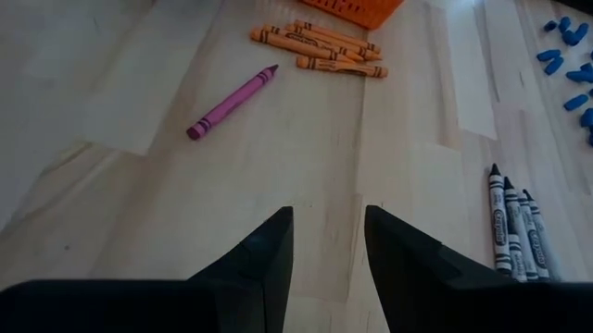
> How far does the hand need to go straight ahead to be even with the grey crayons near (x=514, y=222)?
10.4 centimetres
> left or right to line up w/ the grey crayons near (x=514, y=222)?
Right
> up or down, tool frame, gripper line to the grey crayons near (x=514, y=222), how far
Down: 6.4 centimetres
